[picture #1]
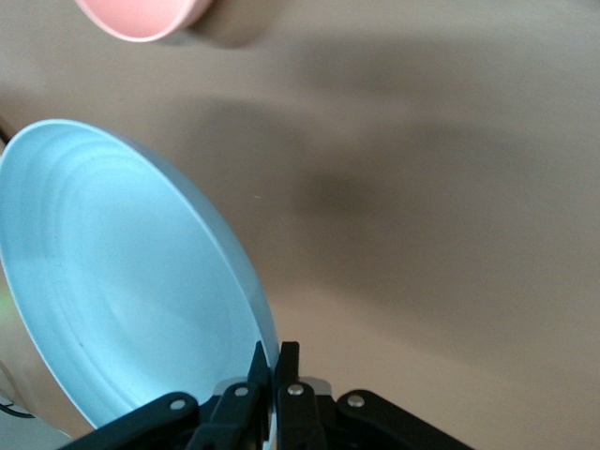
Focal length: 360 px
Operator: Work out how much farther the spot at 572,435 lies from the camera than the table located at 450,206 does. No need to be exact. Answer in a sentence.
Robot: Depth difference is 4 cm.
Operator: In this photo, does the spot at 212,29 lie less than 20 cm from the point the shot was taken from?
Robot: no
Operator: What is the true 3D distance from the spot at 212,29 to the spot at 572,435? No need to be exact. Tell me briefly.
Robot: Roughly 48 cm in a straight line.
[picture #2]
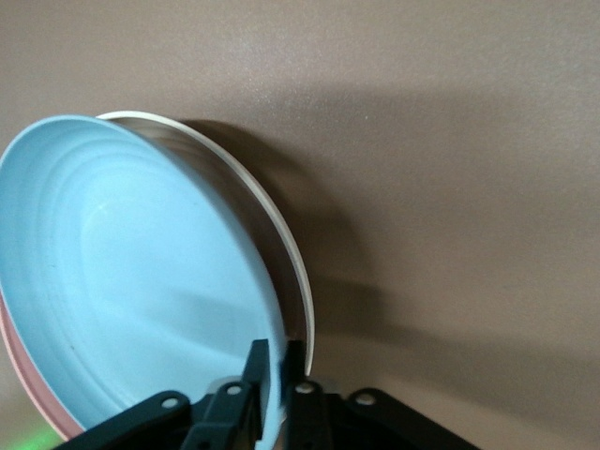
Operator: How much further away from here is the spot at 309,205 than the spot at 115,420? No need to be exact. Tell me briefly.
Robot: Estimated 7 cm.
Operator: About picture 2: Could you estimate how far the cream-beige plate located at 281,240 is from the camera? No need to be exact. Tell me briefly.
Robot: Depth: 17 cm.
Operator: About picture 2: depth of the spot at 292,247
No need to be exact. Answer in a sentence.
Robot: Its depth is about 16 cm.
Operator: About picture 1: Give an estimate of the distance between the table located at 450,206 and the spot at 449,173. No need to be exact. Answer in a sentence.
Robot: That's roughly 3 cm.
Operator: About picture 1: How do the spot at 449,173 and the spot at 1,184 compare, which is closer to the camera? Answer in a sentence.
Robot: The spot at 1,184 is nearer.
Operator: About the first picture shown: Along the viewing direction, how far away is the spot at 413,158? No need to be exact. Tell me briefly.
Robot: About 28 cm from the camera.
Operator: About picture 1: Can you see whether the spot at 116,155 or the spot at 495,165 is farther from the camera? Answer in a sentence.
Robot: The spot at 495,165 sits farther back.
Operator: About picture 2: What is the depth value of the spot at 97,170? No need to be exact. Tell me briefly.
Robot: 18 cm from the camera.
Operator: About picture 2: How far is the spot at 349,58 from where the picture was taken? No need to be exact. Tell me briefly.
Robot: 15 cm from the camera.
